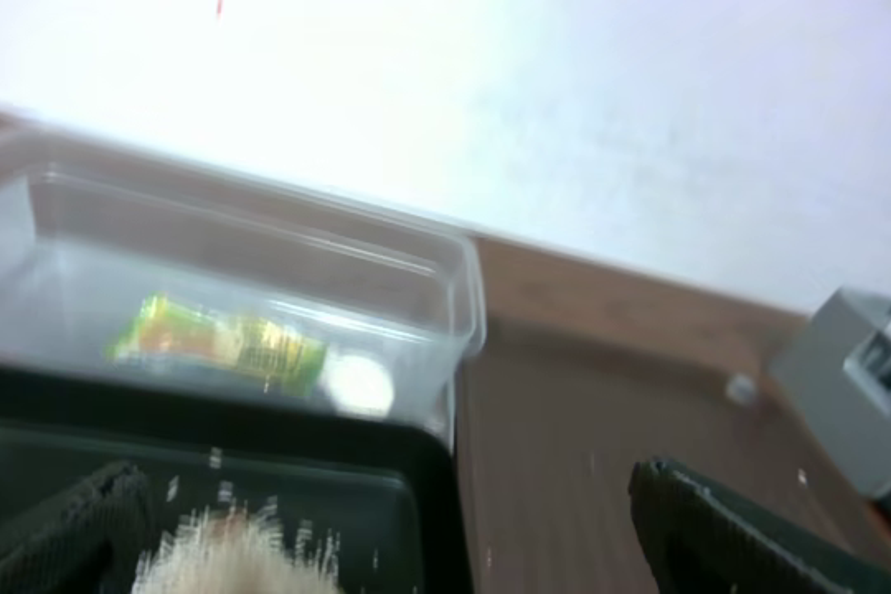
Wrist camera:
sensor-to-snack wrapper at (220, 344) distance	13.5in.
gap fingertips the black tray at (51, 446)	10.5in.
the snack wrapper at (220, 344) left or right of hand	Left.
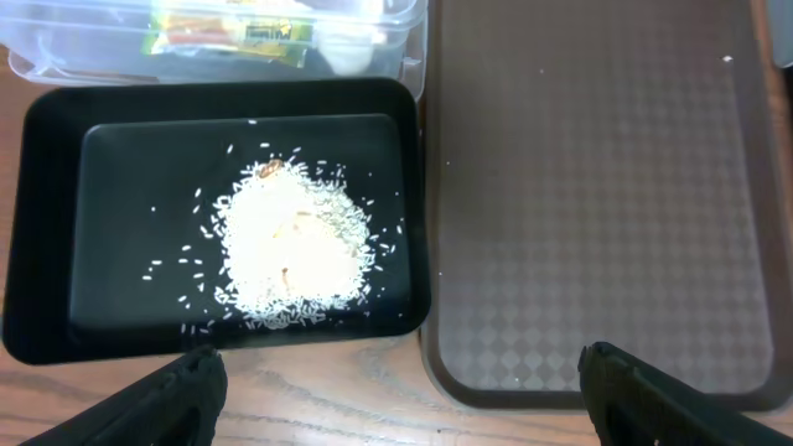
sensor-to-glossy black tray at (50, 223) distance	11.0in.
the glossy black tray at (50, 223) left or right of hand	Left.
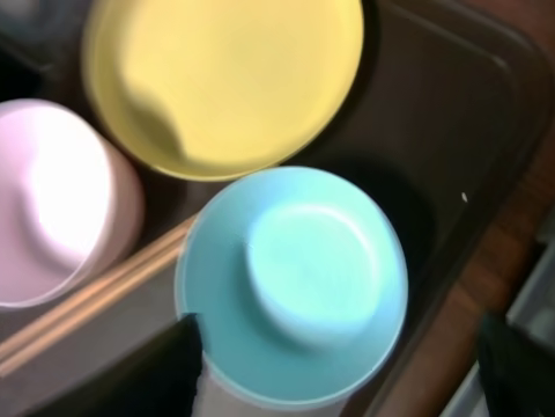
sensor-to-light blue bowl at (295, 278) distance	9.0in.
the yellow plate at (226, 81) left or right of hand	Left.
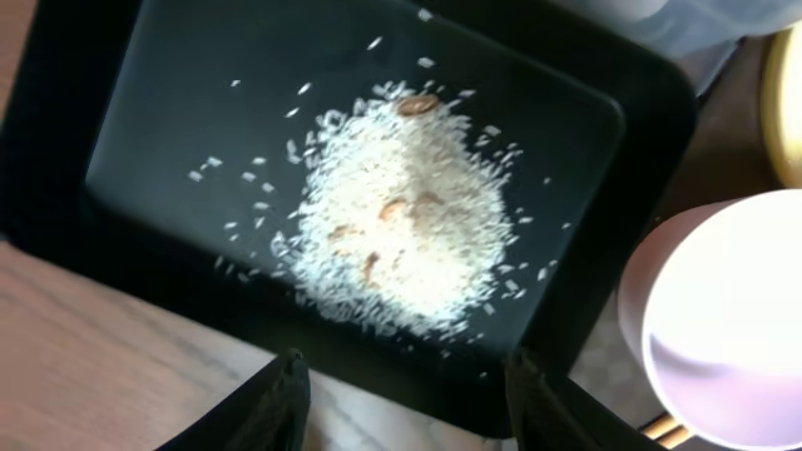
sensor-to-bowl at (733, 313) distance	8.8in.
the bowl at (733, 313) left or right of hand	Right.
